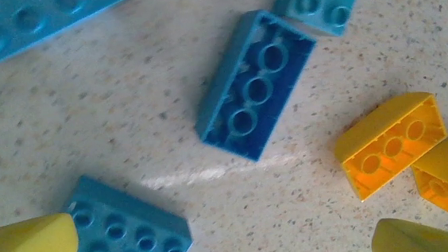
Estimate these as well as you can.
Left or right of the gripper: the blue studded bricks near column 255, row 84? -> Right.
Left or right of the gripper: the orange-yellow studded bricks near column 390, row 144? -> Right.
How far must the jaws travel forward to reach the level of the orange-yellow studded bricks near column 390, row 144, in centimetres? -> Approximately 8.3 centimetres.
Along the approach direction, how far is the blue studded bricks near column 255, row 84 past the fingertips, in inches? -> Approximately 2.7 inches.
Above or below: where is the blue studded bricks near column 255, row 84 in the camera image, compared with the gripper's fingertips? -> Above.
